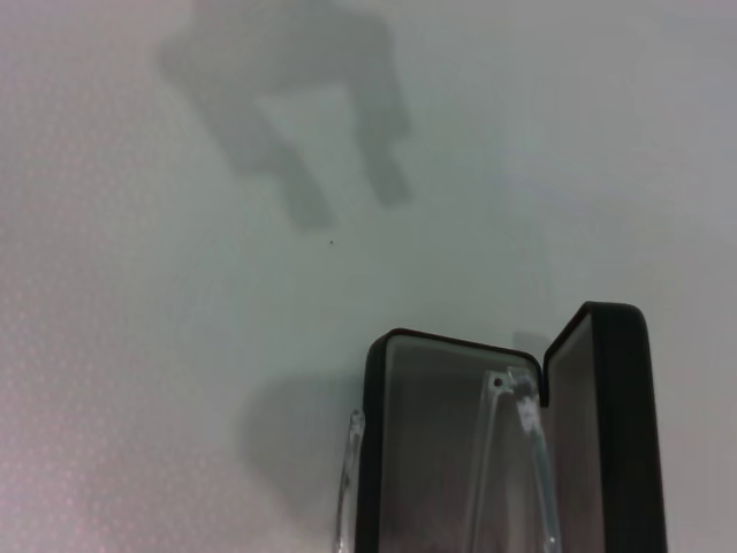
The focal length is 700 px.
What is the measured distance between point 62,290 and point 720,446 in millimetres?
264

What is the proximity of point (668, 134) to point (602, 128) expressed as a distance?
1.67 inches

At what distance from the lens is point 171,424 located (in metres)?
0.213

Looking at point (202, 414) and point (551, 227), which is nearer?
point (202, 414)

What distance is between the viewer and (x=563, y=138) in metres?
0.315

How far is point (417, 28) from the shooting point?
0.297 metres

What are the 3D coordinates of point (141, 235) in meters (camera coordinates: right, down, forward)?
(-0.075, -0.014, 0.224)

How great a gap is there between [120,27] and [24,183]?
6.6 cm

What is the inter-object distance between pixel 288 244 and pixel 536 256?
106mm

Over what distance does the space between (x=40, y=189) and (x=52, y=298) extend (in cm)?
3.4

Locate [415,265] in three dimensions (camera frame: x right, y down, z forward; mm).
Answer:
(15, -5, 262)

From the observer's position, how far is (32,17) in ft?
0.751

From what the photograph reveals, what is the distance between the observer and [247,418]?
222 mm

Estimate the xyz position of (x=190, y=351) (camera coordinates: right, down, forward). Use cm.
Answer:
(-5.9, 2.3, 22.1)

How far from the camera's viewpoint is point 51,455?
20.1cm

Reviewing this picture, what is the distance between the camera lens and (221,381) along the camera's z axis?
22.2cm

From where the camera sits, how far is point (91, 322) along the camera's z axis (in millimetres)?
214

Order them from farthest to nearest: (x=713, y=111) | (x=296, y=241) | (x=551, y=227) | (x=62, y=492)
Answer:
(x=713, y=111)
(x=551, y=227)
(x=296, y=241)
(x=62, y=492)

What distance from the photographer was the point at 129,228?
0.224 m

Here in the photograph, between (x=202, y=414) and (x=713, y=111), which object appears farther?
(x=713, y=111)

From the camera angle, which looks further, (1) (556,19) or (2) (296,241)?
(1) (556,19)

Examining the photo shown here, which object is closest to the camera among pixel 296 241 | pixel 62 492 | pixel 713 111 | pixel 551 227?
pixel 62 492

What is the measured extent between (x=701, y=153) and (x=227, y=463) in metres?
0.277
